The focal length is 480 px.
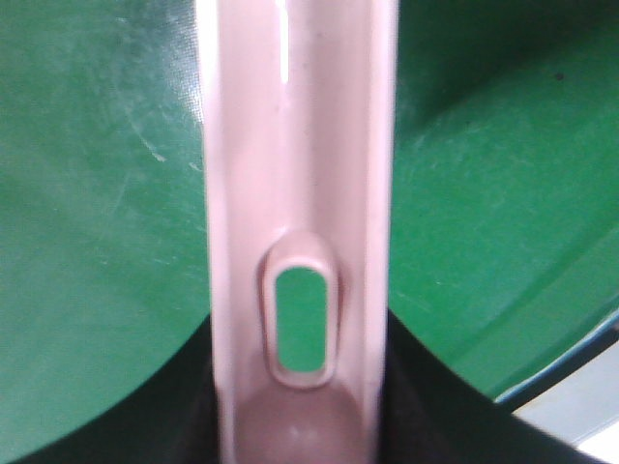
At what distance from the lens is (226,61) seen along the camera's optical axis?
9.3cm

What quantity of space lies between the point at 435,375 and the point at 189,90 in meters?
0.136

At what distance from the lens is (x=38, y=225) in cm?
22.6

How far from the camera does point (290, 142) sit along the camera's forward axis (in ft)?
0.351

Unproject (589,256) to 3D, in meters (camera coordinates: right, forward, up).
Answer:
(0.121, 0.197, -0.019)

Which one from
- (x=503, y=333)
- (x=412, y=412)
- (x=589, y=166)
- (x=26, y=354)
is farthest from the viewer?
(x=26, y=354)

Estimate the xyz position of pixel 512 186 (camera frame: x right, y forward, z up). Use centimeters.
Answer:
(8.3, 18.5, 1.0)

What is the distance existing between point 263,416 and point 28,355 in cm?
27.5

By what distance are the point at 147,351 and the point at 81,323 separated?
39 millimetres

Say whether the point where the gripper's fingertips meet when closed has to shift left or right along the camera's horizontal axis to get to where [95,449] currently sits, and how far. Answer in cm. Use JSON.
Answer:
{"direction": "left", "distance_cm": 2.6}

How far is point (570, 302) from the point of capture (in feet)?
0.697

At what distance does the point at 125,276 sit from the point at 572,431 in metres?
0.220

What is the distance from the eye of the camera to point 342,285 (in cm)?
10.4

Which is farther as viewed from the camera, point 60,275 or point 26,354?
point 26,354

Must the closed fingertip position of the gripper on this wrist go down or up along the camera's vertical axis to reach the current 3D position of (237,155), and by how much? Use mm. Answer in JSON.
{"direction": "up", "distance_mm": 42}

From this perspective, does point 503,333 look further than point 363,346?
Yes

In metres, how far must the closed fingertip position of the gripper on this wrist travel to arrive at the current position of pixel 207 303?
0.131

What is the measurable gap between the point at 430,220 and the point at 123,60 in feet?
0.442

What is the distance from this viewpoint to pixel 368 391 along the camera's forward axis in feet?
0.250

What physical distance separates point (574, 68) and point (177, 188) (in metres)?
0.154

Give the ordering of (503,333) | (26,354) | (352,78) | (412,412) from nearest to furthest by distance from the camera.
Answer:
(412,412) → (352,78) → (503,333) → (26,354)

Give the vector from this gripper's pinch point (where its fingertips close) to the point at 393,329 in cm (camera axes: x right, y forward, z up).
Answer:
(1.9, -2.4, 0.6)

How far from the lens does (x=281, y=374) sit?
84 millimetres

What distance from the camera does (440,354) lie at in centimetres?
24.3

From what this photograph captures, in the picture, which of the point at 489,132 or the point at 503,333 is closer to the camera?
the point at 489,132

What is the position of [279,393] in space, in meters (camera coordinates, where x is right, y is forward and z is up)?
(-0.003, 0.075, -0.029)

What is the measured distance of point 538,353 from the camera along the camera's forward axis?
0.767ft
